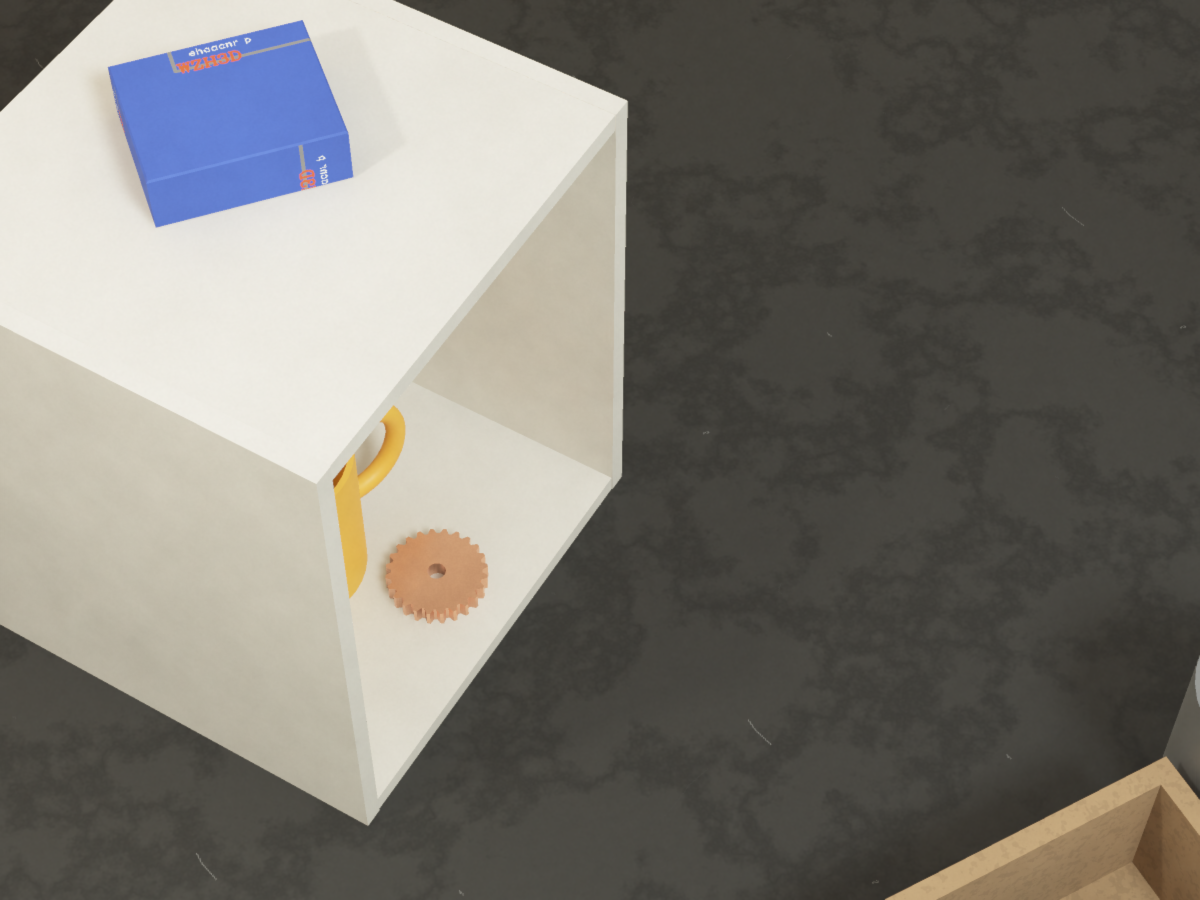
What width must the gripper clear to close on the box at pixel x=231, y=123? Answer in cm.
8.4 cm.
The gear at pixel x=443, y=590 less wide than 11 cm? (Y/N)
Y.
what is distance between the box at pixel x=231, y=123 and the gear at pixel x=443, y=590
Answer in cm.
29.1 cm.
